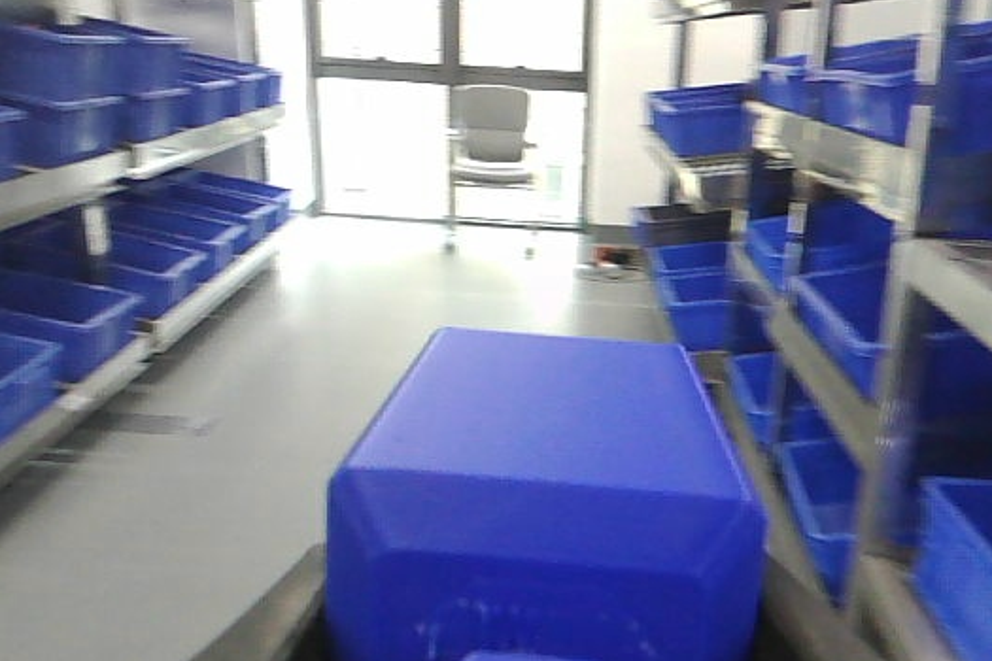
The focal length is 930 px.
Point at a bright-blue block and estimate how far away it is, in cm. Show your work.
Pixel: (545, 450)
Opposite edges: (325, 596), (758, 596)
Size in the image = 758 − 325 = 433 px
Physical size ≈ 4.6 cm
Depth = focal length × physical size ÷ size in the image = 930 × 4.6 ÷ 433 = 9.9 cm
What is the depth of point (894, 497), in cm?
143.6
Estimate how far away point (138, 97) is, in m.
2.71
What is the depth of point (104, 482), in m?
2.40
